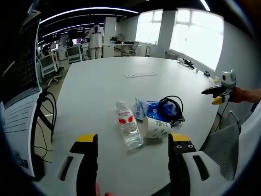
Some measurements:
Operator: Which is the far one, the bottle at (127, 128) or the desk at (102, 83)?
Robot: desk
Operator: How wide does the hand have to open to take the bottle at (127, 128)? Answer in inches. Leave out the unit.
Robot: 2.0
